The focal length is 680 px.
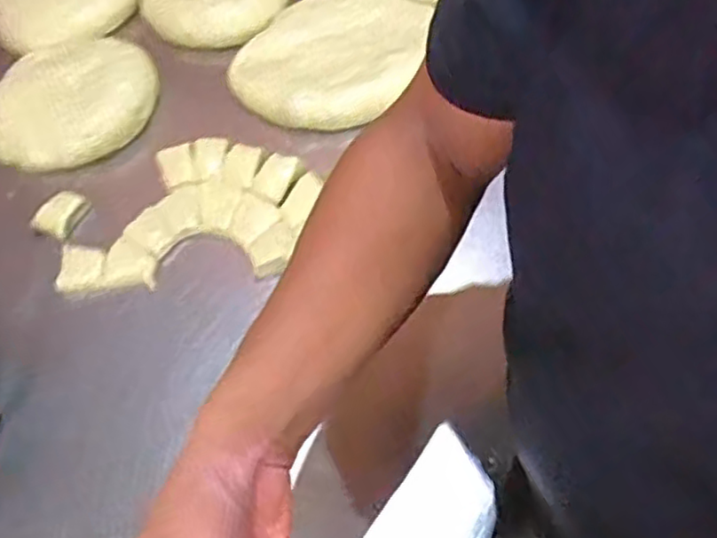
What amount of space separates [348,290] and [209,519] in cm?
14.2

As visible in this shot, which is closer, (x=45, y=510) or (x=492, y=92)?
(x=492, y=92)

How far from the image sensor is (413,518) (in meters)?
0.51

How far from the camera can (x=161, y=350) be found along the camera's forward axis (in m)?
0.61

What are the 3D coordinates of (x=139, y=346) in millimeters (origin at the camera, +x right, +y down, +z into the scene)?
(-198, 70, 611)

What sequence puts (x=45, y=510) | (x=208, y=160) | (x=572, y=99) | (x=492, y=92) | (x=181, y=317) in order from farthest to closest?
1. (x=208, y=160)
2. (x=181, y=317)
3. (x=45, y=510)
4. (x=492, y=92)
5. (x=572, y=99)

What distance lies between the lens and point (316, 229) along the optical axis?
1.325ft

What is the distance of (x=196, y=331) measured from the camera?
2.042ft

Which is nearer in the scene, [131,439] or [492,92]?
[492,92]

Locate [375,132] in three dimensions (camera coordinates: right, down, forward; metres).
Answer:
(0.011, -0.084, 0.420)

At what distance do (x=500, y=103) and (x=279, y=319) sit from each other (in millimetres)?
163

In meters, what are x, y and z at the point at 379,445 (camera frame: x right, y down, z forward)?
(0.017, 0.147, 0.565)

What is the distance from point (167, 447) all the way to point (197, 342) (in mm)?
98

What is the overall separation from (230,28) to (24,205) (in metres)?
0.32

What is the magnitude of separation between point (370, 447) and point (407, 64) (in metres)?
0.41

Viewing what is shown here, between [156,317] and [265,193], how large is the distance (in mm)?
163

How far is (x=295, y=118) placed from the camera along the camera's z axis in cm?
73.2

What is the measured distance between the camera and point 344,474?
1.811 ft

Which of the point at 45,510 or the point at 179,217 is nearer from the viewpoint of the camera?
the point at 45,510

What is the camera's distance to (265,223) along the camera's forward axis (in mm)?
671

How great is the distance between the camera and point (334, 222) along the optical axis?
0.40 m

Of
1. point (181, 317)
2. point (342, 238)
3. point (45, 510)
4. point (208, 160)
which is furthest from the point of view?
point (208, 160)

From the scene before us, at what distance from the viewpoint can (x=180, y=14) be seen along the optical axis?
2.644ft
